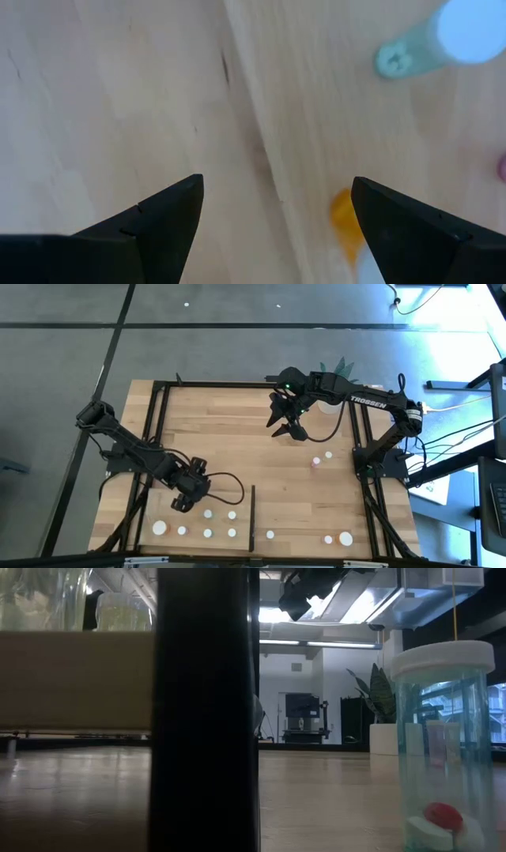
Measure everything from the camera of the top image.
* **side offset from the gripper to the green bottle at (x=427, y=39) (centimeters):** 5.6 to the right
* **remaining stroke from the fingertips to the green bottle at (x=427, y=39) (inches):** 0.3
